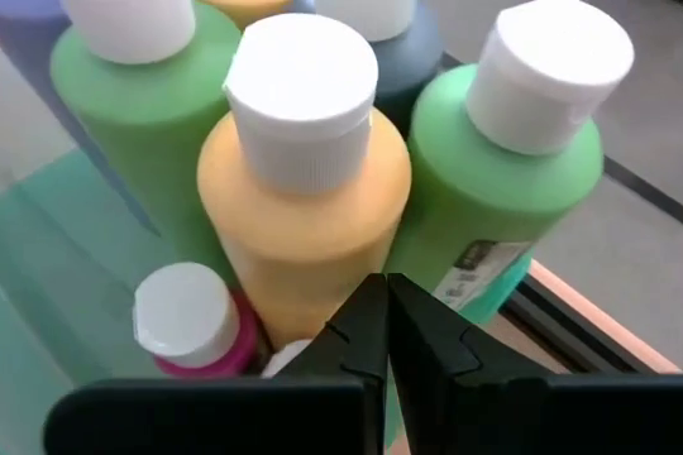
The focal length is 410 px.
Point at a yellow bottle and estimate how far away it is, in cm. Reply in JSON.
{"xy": [304, 176], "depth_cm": 7.8}
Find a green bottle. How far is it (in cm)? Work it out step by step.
Pixel: (506, 156)
Opposite edges: (421, 96), (587, 195)
Span in the image = √((587 - 421)² + (195 - 96)²) = 193 px
Real span ≈ 4.6 cm
Depth = focal length × real span / span in the image = 410 × 4.6 / 193 = 9.8 cm
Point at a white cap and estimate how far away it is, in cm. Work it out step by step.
Pixel: (557, 57)
Opposite edges: (492, 30), (592, 113)
Span in the image = √((592 - 492)² + (113 - 30)²) = 130 px
Real span ≈ 2.6 cm
Depth = focal length × real span / span in the image = 410 × 2.6 / 130 = 8.2 cm
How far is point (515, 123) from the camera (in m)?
0.084
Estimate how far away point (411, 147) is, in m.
0.103
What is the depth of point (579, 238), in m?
1.265
